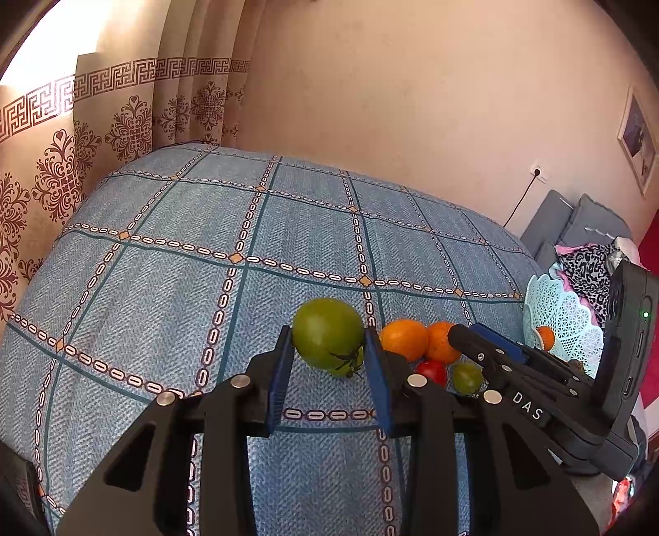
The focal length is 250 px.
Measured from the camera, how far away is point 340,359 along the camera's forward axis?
0.362 feet

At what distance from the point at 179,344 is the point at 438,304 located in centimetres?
25.5

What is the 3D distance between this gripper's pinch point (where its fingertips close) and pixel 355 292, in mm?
119

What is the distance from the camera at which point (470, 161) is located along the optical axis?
1020 mm

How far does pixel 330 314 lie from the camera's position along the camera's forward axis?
0.370 feet

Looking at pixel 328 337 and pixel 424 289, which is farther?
pixel 424 289

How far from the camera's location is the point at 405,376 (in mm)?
81

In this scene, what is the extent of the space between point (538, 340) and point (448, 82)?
43.16 inches

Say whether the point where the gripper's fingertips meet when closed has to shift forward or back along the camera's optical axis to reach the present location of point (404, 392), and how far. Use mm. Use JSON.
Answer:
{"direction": "back", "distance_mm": 56}

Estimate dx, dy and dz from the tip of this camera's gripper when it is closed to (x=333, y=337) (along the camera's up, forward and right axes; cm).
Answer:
(0.6, -2.2, 0.3)

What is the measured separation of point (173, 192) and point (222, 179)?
7.3 centimetres

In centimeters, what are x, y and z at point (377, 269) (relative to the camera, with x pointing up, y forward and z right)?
(0.1, 27.3, 5.6)

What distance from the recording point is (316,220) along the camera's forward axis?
0.999 feet

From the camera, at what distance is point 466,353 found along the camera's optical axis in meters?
0.159

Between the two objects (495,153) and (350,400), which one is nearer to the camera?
(350,400)

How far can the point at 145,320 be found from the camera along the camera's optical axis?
0.509ft

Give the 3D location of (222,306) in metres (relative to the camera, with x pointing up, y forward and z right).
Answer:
(-0.028, 0.188, -0.082)

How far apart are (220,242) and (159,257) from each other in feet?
0.210

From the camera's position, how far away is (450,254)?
0.342 m

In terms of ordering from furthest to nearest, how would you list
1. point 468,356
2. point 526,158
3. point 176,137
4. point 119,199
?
point 526,158
point 176,137
point 119,199
point 468,356

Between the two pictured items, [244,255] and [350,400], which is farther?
[244,255]

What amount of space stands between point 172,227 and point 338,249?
18.2cm

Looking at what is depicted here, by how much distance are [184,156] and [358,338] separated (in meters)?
0.415

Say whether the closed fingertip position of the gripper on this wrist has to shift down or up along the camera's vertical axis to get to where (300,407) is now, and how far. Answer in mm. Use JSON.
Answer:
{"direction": "down", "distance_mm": 59}

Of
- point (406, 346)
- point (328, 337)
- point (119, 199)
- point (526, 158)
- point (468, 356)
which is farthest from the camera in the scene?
point (526, 158)

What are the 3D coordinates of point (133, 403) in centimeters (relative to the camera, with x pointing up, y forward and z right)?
(-8.7, 11.3, -12.7)

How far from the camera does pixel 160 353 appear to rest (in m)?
0.144
